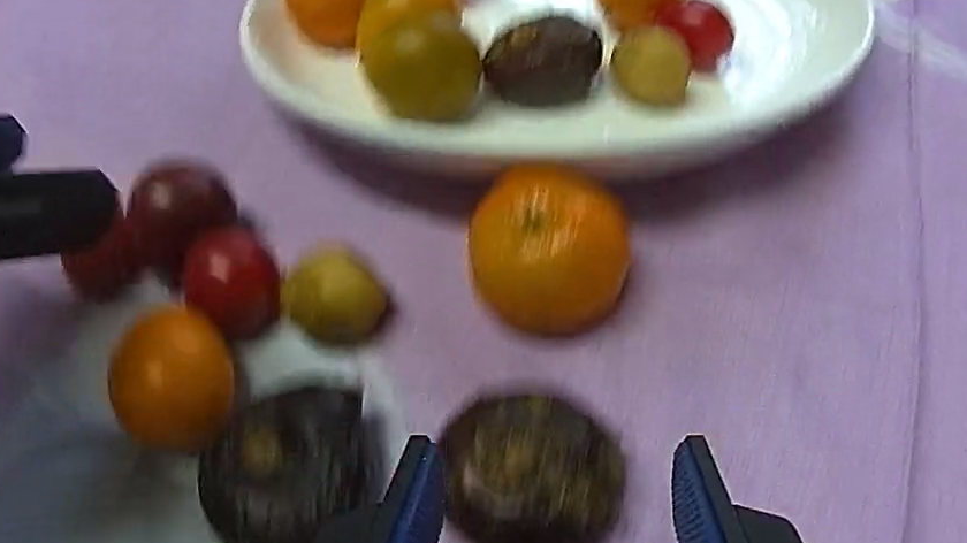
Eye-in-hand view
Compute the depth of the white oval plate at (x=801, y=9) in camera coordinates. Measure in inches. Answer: 11 inches
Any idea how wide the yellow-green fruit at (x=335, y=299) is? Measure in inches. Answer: 1 inch
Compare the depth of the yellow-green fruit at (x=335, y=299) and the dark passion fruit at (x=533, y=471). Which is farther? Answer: The yellow-green fruit
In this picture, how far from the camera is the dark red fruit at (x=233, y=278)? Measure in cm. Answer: 18 centimetres
